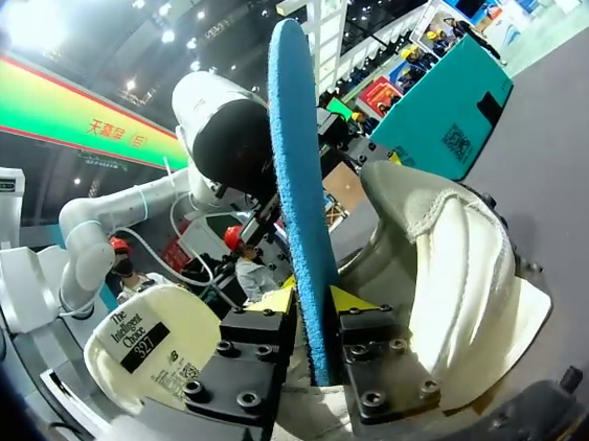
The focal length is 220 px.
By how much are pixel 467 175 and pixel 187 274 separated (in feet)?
7.729

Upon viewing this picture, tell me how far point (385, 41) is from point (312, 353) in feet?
30.669

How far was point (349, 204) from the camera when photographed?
464.7 centimetres

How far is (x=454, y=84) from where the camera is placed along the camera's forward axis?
0.223m

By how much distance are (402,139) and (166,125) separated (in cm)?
665.5

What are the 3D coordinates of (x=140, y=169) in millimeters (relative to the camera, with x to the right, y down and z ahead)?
(-4241, -1300, 4894)

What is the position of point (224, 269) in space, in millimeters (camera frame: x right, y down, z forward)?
(-728, 505, 2181)

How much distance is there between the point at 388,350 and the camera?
0.064 m

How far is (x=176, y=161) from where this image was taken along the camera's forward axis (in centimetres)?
577.7

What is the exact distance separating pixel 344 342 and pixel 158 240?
6.014 m

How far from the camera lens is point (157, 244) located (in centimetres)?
492.0

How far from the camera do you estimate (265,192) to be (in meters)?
0.199

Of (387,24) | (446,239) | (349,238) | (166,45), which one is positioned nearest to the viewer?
(446,239)

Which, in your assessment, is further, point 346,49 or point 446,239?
point 346,49

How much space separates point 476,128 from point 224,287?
87.74 inches

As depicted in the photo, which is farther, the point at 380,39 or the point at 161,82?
the point at 380,39

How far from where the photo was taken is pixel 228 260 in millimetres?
2342

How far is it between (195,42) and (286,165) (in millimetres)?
6131

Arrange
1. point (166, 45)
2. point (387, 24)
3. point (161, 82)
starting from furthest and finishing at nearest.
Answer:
1. point (387, 24)
2. point (161, 82)
3. point (166, 45)

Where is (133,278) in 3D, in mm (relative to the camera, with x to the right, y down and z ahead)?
(-1028, 380, 1102)

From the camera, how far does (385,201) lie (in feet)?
0.316

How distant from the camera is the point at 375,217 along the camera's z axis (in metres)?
0.518

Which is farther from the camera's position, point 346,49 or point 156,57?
point 346,49
